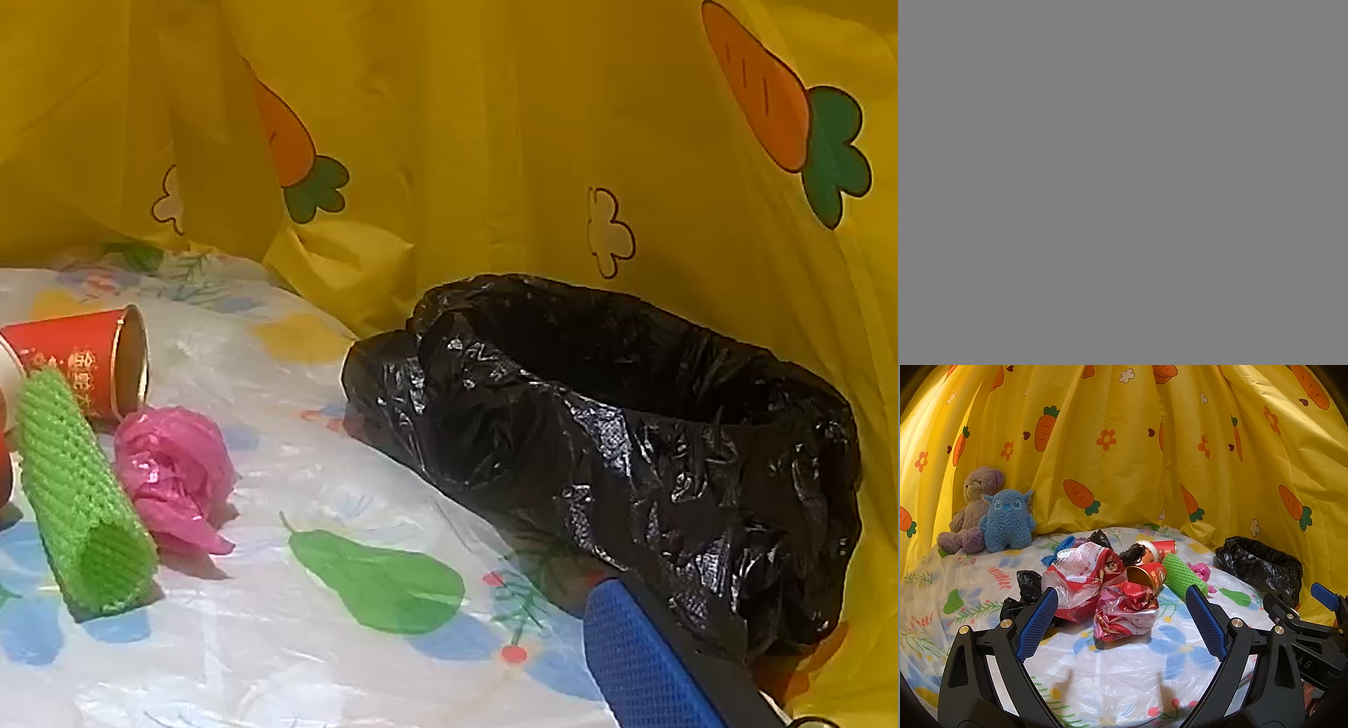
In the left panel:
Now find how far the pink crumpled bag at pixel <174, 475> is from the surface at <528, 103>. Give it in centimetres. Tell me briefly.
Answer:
About 42.5 centimeters.
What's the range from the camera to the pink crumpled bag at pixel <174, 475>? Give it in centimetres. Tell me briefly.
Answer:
29.2 centimeters.
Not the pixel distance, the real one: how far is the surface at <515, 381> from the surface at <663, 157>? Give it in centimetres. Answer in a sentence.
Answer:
My estimate is 22.5 centimeters.
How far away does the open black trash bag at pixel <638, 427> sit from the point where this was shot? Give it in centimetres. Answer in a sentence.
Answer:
The depth is 33.6 centimeters.
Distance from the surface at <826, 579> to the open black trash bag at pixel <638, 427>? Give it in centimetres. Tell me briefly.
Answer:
Straight line: 14.6 centimeters.
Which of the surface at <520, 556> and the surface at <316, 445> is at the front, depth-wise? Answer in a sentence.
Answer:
Pretty sure it's the surface at <520, 556>.
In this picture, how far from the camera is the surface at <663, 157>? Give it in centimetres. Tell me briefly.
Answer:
Looks like 48.2 centimeters.
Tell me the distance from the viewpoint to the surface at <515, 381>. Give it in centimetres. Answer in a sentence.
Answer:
Its depth is about 36.2 centimeters.
